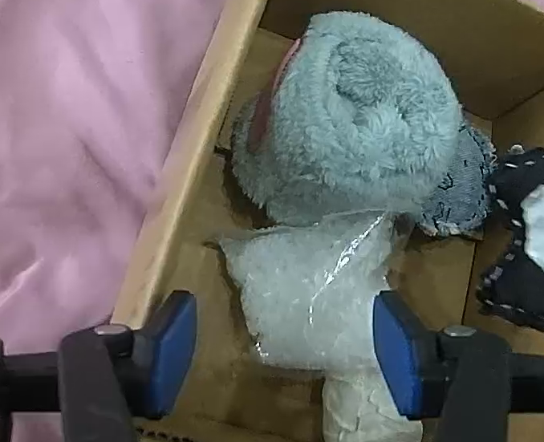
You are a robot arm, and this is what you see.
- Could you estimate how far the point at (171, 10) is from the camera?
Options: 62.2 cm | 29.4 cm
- 29.4 cm
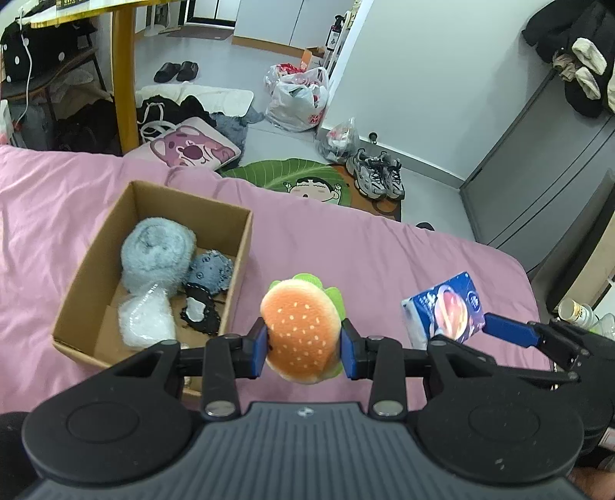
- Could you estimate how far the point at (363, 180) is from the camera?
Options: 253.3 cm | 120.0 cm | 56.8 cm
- 120.0 cm
